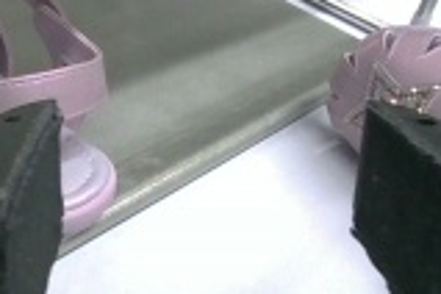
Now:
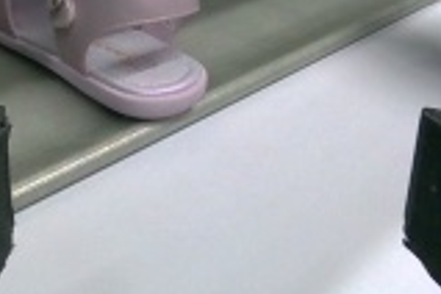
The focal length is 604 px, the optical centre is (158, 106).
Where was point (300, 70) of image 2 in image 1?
[239, 156]
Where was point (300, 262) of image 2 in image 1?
out of view
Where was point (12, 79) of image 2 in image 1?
out of view
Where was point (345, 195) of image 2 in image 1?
out of view
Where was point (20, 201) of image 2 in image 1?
out of view
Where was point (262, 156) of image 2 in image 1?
[181, 284]
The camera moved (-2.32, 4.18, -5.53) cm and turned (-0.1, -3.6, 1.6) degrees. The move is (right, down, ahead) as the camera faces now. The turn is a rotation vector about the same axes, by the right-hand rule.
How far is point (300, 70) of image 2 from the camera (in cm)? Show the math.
Same point in image 1: (239, 156)
Lens distortion: small
With the camera's turn undone = (239, 156) rotated by (0.1, 3.6, -1.6) degrees = (279, 153)
Disparity in y = 153 - 70 = 83 px
Pixels from centre = 153 - 106 = 47 px
Depth = (focal length * move down - pixels from centre * move ahead) / disparity = (604 * 4.18 - 47 * (-5.53)) / 83 = (2524.72 - (-259.91)) / 83 = 2784.63 / 83 = 33.5 cm
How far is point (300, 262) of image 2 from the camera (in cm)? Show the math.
Same point in image 1: out of view, so can't triangulate
Estimated depth ~ 22.7 cm
